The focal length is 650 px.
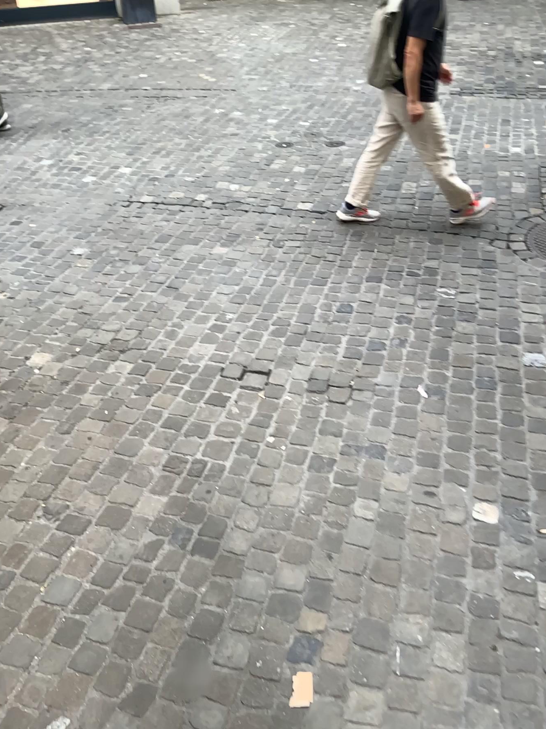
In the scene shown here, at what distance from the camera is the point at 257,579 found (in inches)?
81.3

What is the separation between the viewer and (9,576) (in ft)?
6.86

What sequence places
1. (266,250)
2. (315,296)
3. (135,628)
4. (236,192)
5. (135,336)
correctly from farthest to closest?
(236,192), (266,250), (315,296), (135,336), (135,628)

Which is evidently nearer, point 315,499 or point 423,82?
point 315,499

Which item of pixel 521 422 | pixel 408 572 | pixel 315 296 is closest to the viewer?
pixel 408 572

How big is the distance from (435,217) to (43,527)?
3.26 m

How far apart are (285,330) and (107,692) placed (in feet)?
6.22

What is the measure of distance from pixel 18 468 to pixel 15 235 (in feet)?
7.73

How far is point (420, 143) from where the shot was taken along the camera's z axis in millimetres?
3854

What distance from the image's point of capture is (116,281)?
3.74 m

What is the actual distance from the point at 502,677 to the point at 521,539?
1.67 feet

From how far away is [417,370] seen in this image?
295 centimetres

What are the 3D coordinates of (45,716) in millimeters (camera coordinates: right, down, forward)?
(-596, 926, 1715)

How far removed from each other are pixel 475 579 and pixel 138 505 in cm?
116

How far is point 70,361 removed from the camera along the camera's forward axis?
10.1ft

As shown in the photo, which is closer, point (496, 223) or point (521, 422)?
point (521, 422)

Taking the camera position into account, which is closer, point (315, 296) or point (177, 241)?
point (315, 296)

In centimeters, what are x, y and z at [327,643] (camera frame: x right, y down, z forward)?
(16, 80, 187)

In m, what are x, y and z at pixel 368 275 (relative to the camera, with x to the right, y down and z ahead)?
(0.54, -0.51, 3.72)

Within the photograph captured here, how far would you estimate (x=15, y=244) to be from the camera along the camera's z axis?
4.21 metres

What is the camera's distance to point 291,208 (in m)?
4.57

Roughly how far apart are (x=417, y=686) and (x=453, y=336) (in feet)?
5.86

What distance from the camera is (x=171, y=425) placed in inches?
106
